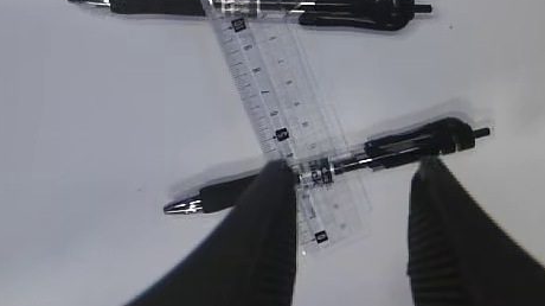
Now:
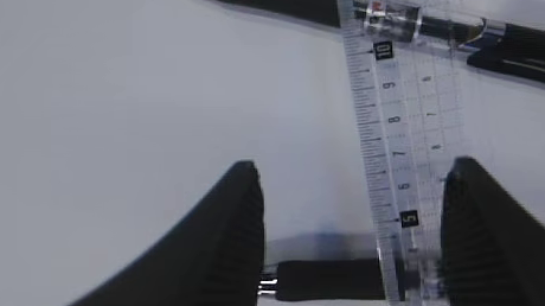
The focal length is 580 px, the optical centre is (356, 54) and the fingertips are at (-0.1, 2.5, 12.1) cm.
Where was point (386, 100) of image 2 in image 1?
[248, 57]
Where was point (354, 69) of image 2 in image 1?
[222, 41]
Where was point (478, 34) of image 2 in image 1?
[299, 3]
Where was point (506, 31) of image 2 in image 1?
out of view
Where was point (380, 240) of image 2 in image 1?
[267, 153]
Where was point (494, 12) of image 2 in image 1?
out of view
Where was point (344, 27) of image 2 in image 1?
[209, 15]
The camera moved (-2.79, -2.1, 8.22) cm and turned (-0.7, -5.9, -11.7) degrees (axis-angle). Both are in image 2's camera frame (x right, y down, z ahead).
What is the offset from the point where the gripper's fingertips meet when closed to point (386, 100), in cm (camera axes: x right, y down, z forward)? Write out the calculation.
Same point in image 1: (248, 57)
Lens distortion: small
Corrected for the turn = (248, 57) rotated by (0.7, 5.9, 11.7) degrees = (311, 34)
Shift in x = 311 - 386 = -75 px
Pixels from centre = 311 - 356 = -45 px
Depth = (focal length * move right - pixels from centre * move ahead) / shift = (580 * (-2.79) - (-45) * 8.22) / (-75) = (-1618.2 - (-369.9)) / (-75) = -1248.3 / (-75) = 16.6 cm
Right of the camera = (x - centre x) * depth / focal length = (386 - 356) * 16.6 / 580 = 0.9 cm
Down from the camera = (y - centre y) * depth / focal length = (100 - 54) * 16.6 / 580 = 1.3 cm
From the fingertips = (right, down, depth) - fingertips = (0.9, 1.3, 16.6) - (-0.1, 2.5, 12.1) = (1.0, -1.2, 4.5) cm
Between the fingers? no
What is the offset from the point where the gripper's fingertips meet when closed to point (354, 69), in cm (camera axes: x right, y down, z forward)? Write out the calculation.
Same point in image 1: (222, 41)
Lens distortion: small
Corrected for the turn = (222, 41) rotated by (0.7, 5.9, 11.7) degrees = (289, 14)
Shift in x = 289 - 354 = -65 px
Pixels from centre = 289 - 356 = -67 px
Depth = (focal length * move right - pixels from centre * move ahead) / shift = (580 * (-2.79) - (-67) * 8.22) / (-65) = (-1618.2 - (-550.74)) / (-65) = -1067.46 / (-65) = 16.4 cm
Right of the camera = (x - centre x) * depth / focal length = (354 - 356) * 16.4 / 580 = -0.1 cm
Down from the camera = (y - centre y) * depth / focal length = (69 - 54) * 16.4 / 580 = 0.4 cm
From the fingertips = (right, down, depth) - fingertips = (-0.1, 0.4, 16.4) - (-0.1, 2.5, 12.1) = (0.0, -2.1, 4.3) cm
Between the fingers? no
